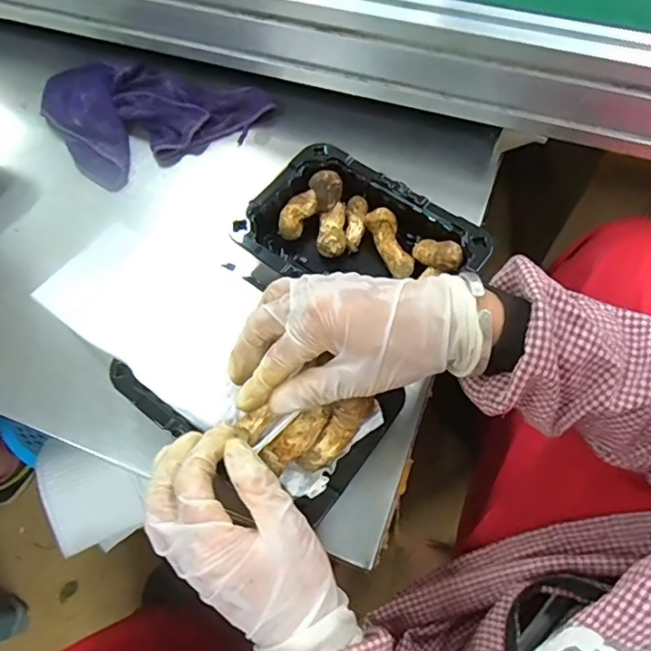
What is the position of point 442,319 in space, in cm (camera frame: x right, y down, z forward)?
(6.4, -0.3, 28.6)

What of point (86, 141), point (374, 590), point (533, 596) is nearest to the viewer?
point (533, 596)

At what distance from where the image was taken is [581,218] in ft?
3.11

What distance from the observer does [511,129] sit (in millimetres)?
456

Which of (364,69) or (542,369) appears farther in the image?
(364,69)

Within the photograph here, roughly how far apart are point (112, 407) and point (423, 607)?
11.00 inches

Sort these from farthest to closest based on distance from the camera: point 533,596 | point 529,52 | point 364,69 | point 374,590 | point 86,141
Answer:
1. point 374,590
2. point 86,141
3. point 364,69
4. point 529,52
5. point 533,596

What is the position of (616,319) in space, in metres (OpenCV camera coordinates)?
(0.176, -0.004, 0.315)

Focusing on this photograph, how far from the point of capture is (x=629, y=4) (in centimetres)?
64.8

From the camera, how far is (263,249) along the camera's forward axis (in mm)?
414

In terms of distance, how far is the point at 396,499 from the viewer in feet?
1.24

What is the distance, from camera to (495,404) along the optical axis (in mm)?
300

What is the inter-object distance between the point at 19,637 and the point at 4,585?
0.08m

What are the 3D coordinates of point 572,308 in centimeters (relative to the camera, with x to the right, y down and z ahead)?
(13.8, -0.9, 29.1)

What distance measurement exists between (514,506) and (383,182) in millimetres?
289

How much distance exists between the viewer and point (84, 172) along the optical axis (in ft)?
1.64

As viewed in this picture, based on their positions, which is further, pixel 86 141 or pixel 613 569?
pixel 86 141

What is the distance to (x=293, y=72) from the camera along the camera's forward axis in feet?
1.59

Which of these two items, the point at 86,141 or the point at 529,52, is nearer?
the point at 529,52

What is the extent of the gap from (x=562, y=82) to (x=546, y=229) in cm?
62.7

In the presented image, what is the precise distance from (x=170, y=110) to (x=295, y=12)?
6.15 inches

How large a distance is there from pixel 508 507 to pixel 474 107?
1.118 feet

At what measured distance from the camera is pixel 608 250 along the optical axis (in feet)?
1.46
